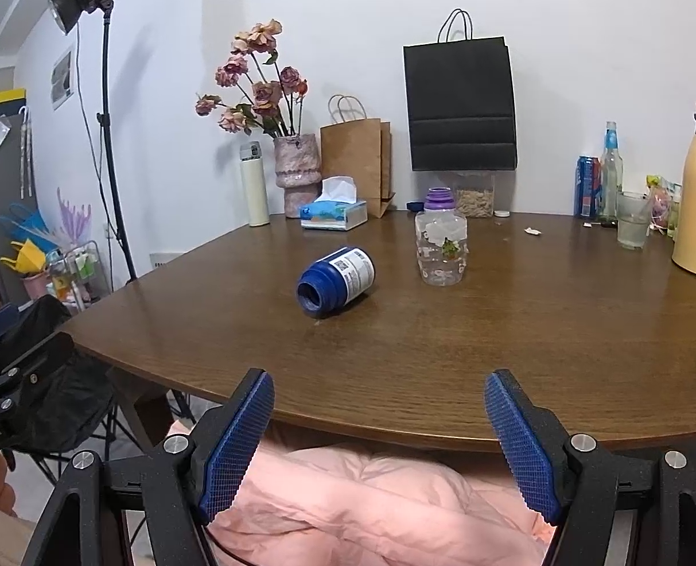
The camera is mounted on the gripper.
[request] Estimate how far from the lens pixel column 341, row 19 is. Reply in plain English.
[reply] From the lens, pixel column 341, row 19 is about 81.5 centimeters away.
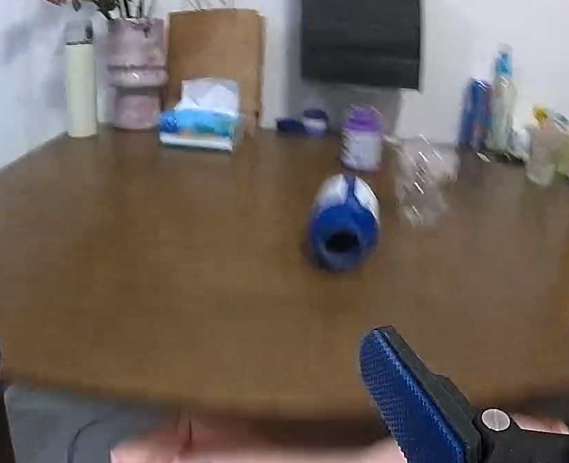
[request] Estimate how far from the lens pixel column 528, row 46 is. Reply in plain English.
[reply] From the lens, pixel column 528, row 46 is about 91.2 centimeters away.
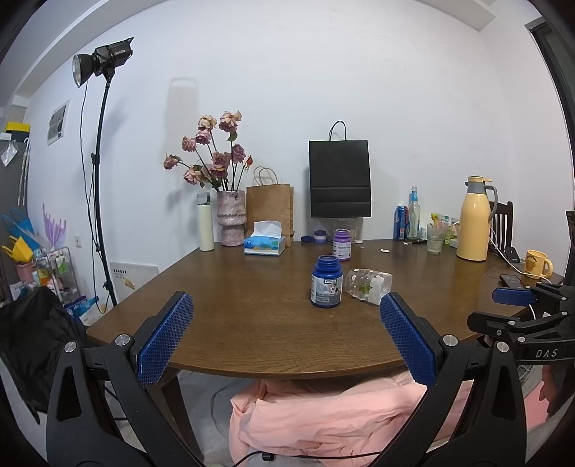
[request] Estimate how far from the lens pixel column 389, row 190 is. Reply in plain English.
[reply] From the lens, pixel column 389, row 190 is about 98.7 centimeters away.
